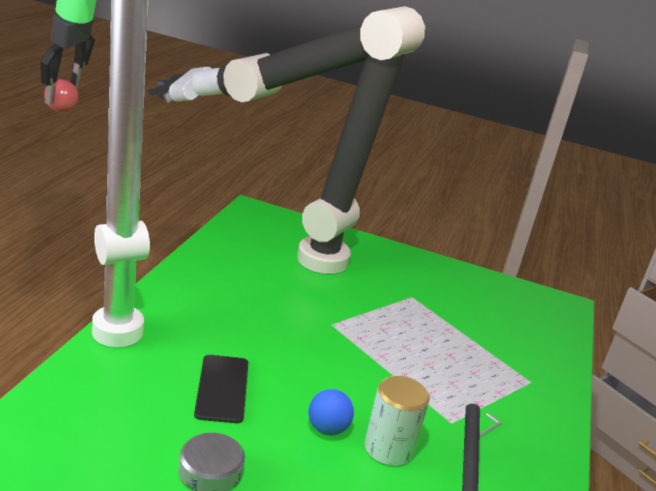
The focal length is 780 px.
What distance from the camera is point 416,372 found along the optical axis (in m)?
1.309

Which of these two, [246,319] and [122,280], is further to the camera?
[246,319]

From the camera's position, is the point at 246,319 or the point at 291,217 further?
the point at 291,217

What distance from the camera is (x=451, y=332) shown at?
4.713ft

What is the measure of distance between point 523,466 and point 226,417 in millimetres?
446

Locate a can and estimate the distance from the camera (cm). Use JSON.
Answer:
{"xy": [396, 420], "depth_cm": 106.1}

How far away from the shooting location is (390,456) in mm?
1090

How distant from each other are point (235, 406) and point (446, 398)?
347 millimetres

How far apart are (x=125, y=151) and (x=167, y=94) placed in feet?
1.708

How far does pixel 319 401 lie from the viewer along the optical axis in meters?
1.112

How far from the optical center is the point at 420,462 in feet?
3.669

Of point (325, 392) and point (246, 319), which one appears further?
point (246, 319)

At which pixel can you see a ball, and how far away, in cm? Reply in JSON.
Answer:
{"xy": [331, 412], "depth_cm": 110.1}

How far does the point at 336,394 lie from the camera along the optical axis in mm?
1119

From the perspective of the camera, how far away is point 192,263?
4.924 ft

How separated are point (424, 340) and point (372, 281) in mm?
203

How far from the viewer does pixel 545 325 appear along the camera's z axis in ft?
4.966

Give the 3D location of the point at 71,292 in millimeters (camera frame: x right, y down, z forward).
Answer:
(-913, 169, 2788)

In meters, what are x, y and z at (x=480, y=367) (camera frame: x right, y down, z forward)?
(0.266, 0.214, 1.352)
